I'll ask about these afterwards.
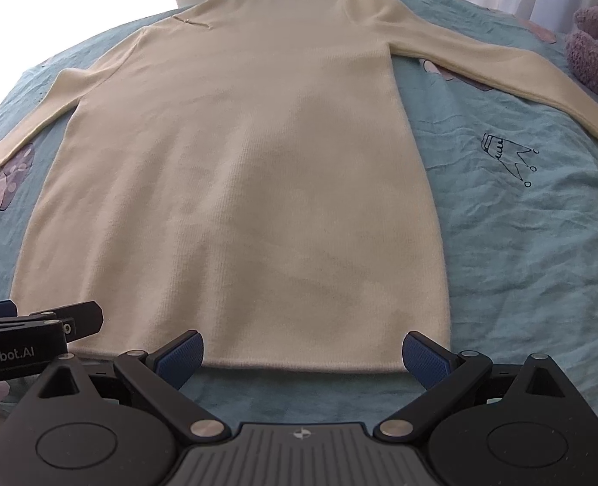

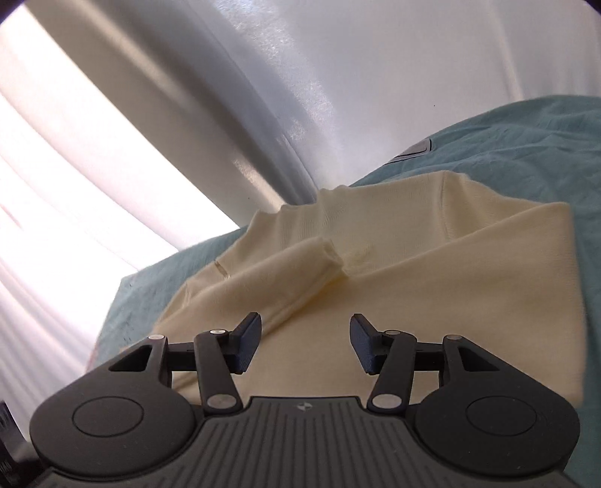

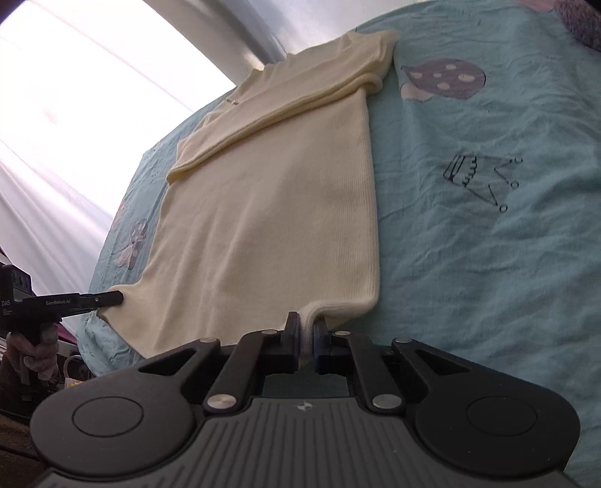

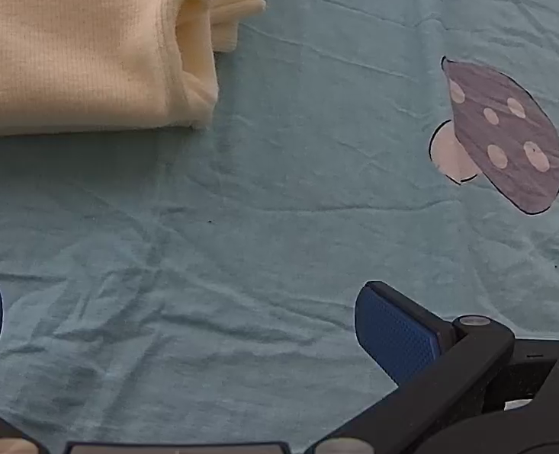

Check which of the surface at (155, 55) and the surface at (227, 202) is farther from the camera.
The more distant is the surface at (227, 202).
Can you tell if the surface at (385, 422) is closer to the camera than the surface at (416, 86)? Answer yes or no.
Yes.
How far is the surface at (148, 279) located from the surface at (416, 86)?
6.5 inches
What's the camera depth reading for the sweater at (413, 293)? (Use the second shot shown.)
6.7 inches or so.
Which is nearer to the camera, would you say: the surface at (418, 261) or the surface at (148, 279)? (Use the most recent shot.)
It looks like the surface at (148, 279) is nearer.
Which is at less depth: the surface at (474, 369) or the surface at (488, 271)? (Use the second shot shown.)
Closer: the surface at (474, 369)
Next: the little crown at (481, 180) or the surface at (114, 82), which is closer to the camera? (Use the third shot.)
Closer: the little crown at (481, 180)
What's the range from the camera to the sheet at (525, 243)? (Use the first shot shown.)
That's 7.5 inches.
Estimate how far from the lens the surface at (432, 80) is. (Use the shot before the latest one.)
It's 9.0 inches away.
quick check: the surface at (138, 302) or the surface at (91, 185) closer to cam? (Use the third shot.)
The surface at (138, 302), I think.
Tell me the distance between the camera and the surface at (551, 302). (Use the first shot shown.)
Looks like 6.6 inches.
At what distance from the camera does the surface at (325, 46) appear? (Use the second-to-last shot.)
15.0 inches, roughly.
